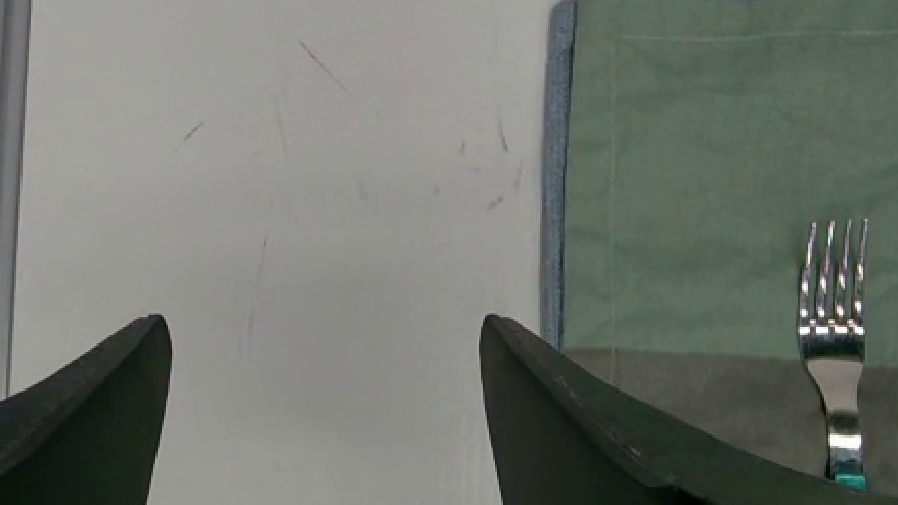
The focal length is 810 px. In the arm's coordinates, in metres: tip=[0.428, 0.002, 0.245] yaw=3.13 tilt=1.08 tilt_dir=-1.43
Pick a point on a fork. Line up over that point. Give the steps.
Fork: at (831, 326)
Where the gripper would land: (469, 361)
Gap right in the image ≈ 0.148 m
Gap up in the image ≈ 0.012 m
Image right, in the arm's axes = (cos(yaw), sin(yaw)) = (cos(3.13), sin(3.13)) = (-1.000, 0.012)
Image up, in the arm's axes = (-sin(yaw), cos(yaw)) = (-0.012, -1.000)
Move = gap right · image right + gap up · image up = 0.148 · (-1.000, 0.012) + 0.012 · (-0.012, -1.000) = (-0.148, -0.010) m
Goal = tip + move = (0.428, 0.002) + (-0.148, -0.010) = (0.280, -0.008) m
Length of the move = √((-0.148)² + (-0.010)²) = 0.148 m
Lined up already (within 0.02 m)? 0.148 ≥ 0.02, so no
